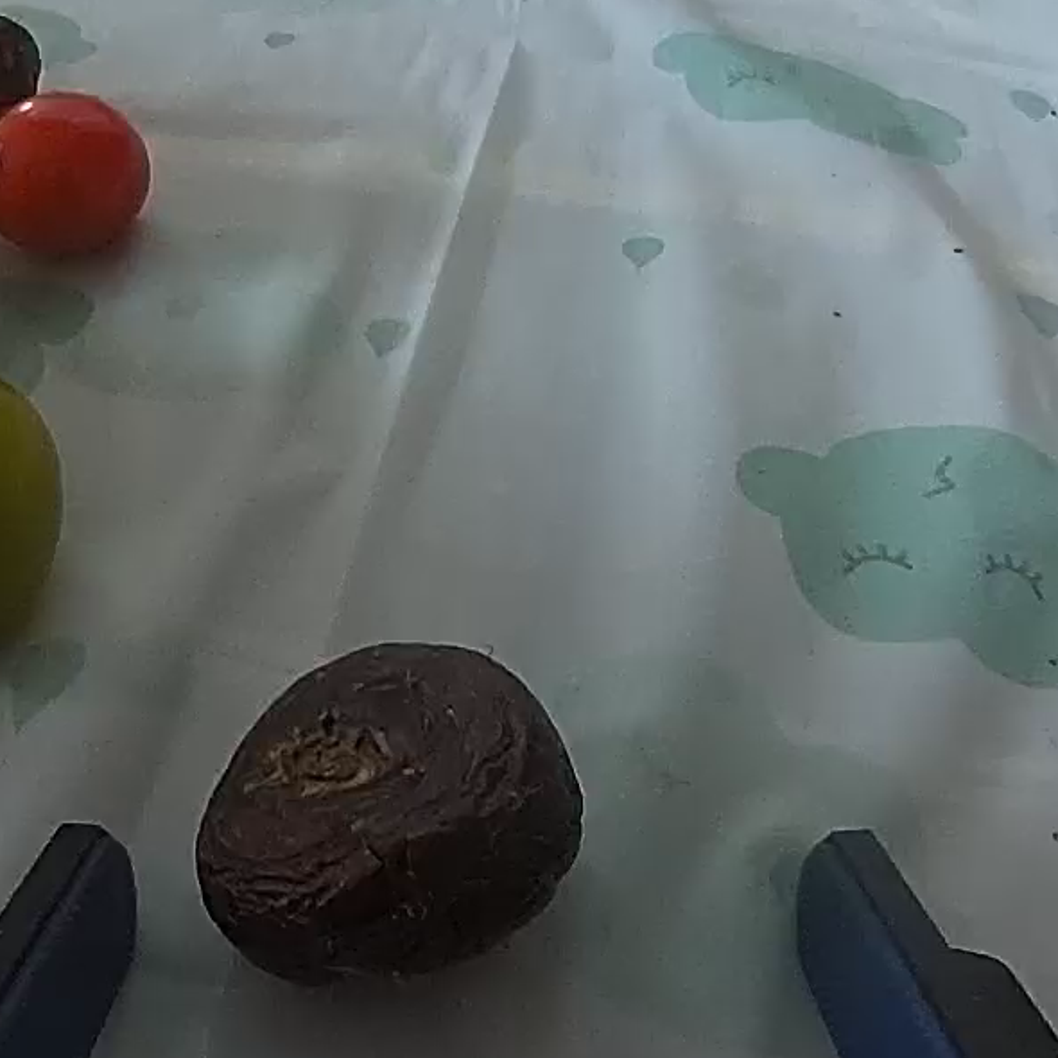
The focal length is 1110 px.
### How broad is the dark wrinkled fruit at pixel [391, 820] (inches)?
1.5

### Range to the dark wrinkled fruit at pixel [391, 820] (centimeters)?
9.8

